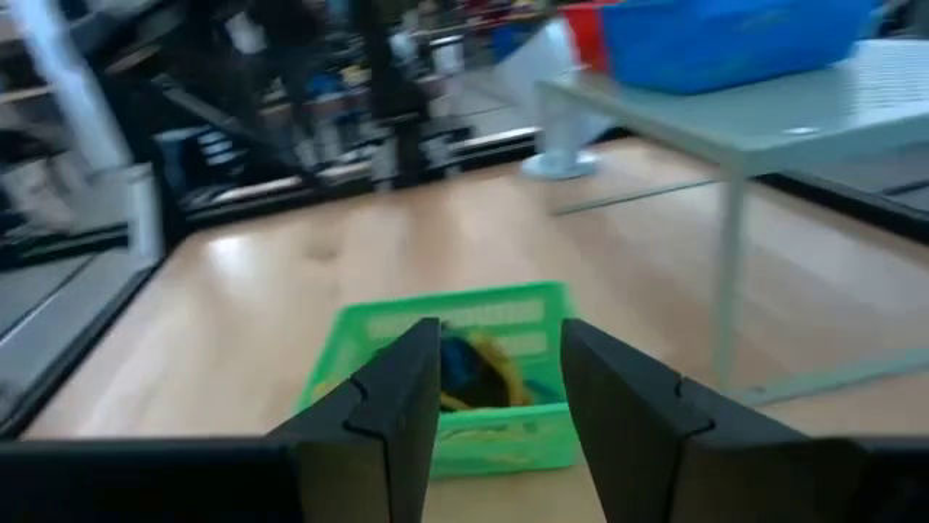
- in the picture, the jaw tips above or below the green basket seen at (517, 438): Above.
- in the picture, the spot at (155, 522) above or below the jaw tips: Below.
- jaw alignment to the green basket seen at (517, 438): 2 cm right; 11 cm down.
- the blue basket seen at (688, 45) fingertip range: 26 cm.
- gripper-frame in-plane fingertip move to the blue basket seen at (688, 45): 12 cm right; 8 cm up.
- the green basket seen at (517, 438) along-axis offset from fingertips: 9 cm.
